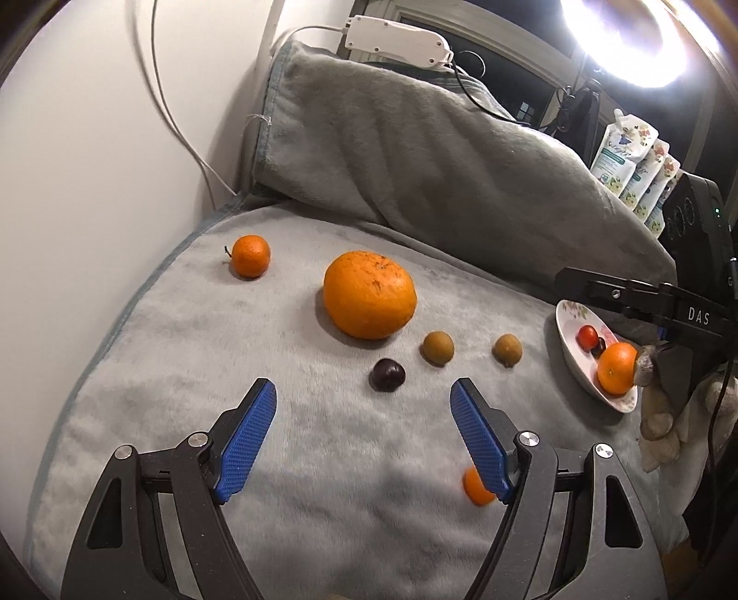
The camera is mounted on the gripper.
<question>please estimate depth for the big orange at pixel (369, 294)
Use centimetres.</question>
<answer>19.1</answer>
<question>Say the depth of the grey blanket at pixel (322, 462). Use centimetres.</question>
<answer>14.2</answer>
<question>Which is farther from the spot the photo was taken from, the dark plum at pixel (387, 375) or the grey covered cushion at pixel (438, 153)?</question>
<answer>grey covered cushion</answer>
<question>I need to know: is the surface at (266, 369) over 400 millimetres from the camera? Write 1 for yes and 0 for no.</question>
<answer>0</answer>
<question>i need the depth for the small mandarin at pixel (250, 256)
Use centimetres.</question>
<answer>21.7</answer>
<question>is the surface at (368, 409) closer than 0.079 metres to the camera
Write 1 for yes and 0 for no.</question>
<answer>0</answer>
